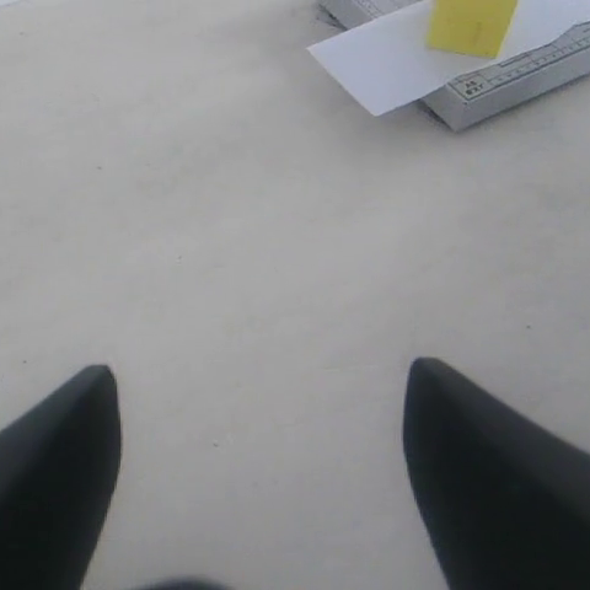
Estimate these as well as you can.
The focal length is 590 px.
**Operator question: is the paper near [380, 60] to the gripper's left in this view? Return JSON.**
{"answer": false}

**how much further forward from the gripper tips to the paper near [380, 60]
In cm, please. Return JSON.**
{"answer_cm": 42.7}

